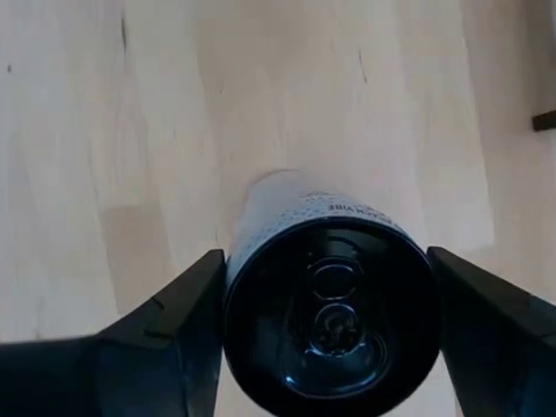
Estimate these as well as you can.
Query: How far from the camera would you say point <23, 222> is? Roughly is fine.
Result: 11 in
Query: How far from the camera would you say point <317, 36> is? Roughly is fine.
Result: 11 in
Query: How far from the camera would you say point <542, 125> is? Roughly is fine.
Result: 10 in
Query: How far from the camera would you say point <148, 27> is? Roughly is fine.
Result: 11 in
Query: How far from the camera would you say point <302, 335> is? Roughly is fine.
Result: 4 in
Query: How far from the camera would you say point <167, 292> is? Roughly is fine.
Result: 3 in
